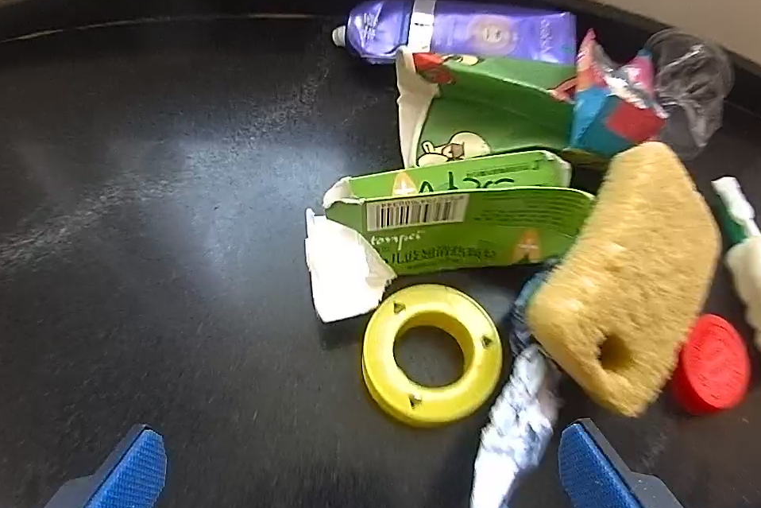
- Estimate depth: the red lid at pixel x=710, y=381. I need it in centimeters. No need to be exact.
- Depth: 19 centimeters.
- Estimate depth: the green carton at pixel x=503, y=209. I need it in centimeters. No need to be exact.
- Depth: 20 centimeters.
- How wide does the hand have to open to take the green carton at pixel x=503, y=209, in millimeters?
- 49 millimeters or so.
